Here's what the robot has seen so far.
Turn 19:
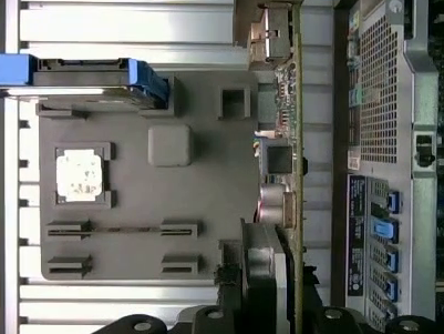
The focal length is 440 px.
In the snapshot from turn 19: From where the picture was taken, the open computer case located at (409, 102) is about 0.273 metres away.
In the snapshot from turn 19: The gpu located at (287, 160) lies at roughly 0.135 metres from the camera.
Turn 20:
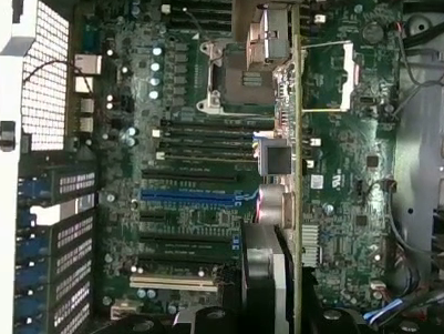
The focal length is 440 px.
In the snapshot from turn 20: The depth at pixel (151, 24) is 0.417 metres.
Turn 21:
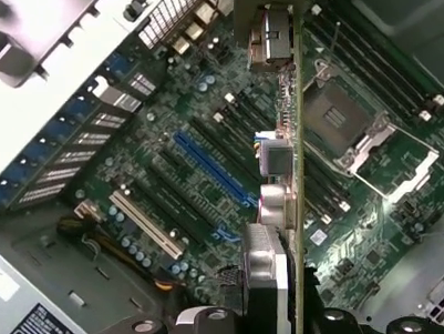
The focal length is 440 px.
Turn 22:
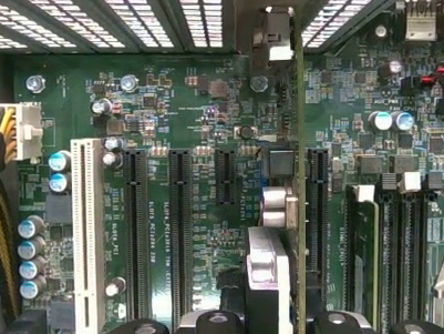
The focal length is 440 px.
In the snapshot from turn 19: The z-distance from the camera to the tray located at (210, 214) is 0.443 metres.
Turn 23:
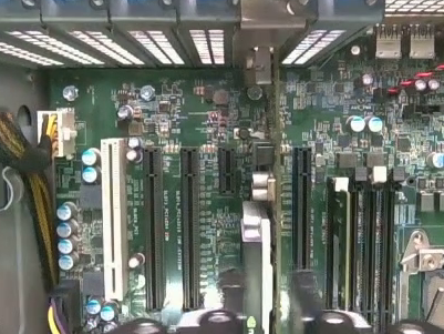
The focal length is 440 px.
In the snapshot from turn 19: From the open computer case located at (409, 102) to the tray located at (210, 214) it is 0.233 metres.
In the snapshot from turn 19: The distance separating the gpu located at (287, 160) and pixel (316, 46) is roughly 0.331 metres.
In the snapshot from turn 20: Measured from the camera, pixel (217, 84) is 0.417 metres away.
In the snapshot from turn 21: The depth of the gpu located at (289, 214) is 0.133 metres.
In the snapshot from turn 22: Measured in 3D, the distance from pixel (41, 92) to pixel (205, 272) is 0.110 metres.
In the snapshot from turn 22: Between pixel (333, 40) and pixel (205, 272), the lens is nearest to pixel (333, 40).
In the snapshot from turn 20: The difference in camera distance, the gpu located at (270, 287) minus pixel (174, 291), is -0.310 metres.
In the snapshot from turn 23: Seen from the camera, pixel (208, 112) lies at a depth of 0.239 metres.
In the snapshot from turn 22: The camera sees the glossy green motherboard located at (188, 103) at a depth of 0.198 metres.
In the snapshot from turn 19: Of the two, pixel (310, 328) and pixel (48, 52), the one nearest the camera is pixel (310, 328).
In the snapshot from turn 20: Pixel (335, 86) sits 0.416 metres from the camera.
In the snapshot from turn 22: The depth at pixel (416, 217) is 0.198 metres.
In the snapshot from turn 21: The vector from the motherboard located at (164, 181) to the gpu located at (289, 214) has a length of 0.293 metres.
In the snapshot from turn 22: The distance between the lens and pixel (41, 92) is 0.198 metres.
